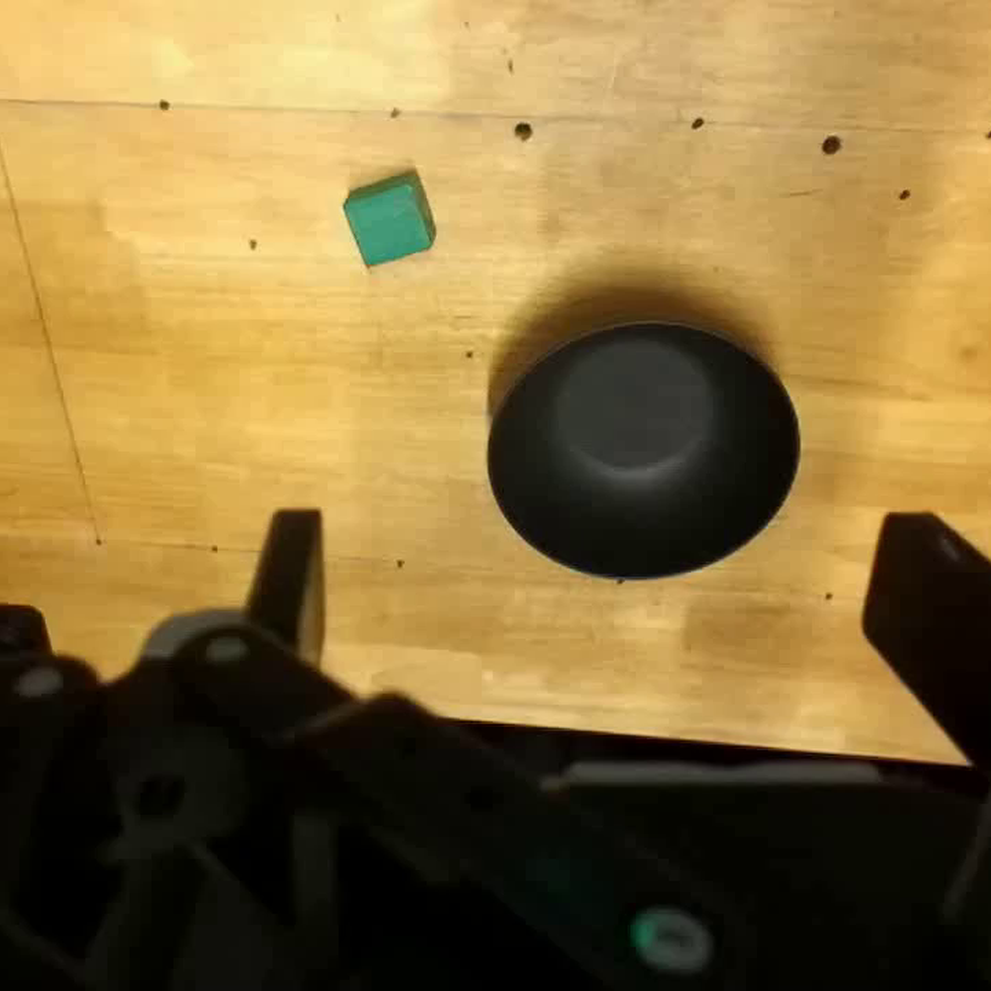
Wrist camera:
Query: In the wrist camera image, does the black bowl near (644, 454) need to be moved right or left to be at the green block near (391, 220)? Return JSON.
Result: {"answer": "left"}
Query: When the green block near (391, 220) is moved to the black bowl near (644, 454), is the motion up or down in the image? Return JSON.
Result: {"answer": "down"}
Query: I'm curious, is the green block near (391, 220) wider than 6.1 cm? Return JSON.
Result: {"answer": false}
